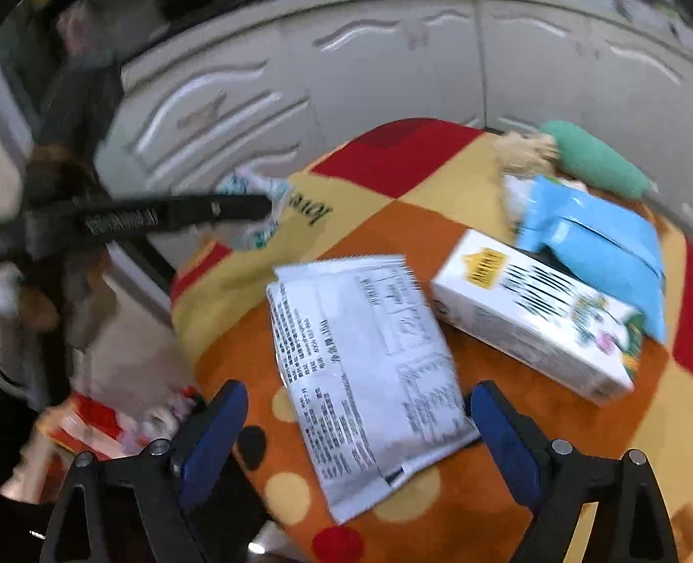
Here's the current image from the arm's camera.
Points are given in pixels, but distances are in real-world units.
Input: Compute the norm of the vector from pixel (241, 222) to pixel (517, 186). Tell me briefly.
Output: Somewhere around 199 mm.
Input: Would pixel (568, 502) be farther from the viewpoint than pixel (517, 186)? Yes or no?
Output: No
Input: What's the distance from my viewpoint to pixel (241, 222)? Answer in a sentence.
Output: That's 169 mm.
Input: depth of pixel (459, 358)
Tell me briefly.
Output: About 156 mm.
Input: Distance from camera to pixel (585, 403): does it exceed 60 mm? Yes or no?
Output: Yes
